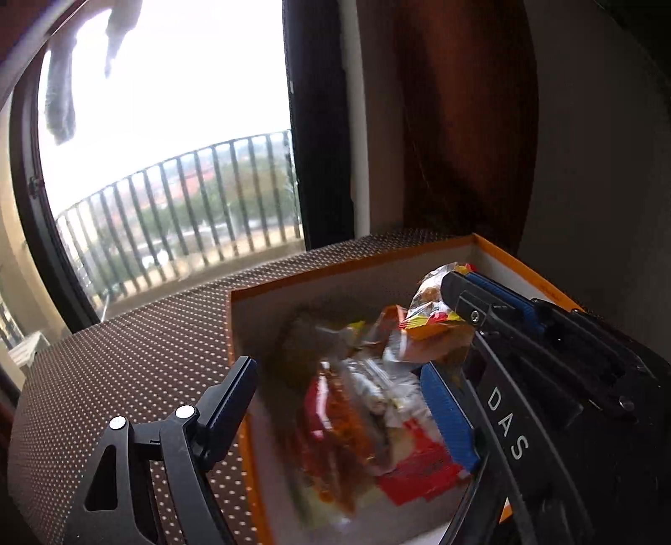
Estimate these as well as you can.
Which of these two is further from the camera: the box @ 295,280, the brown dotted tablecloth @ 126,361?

brown dotted tablecloth

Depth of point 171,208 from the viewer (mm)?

504

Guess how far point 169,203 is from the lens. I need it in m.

0.495

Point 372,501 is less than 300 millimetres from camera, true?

yes

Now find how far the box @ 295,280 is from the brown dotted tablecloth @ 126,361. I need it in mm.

339

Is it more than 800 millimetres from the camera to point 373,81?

no

